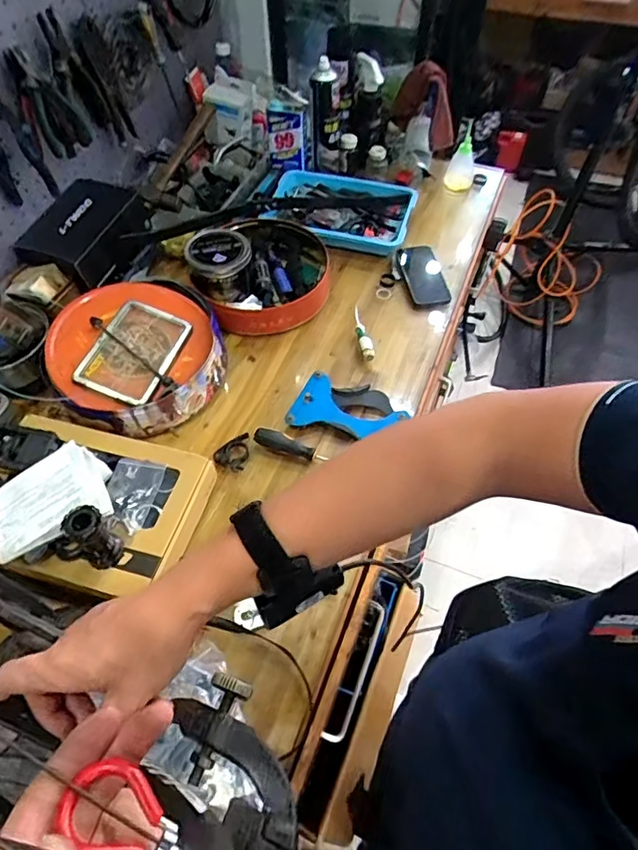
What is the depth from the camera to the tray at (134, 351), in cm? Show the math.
Opposite edges: (43, 360), (226, 360)
Actual size across the view ≈ 31.4 cm
Apparent size = 226 - 43 = 183 px
Focal length ≈ 510 px
Distance = focal length * actual size / apparent size = 510 * 31.4 / 183 = 87.5 cm
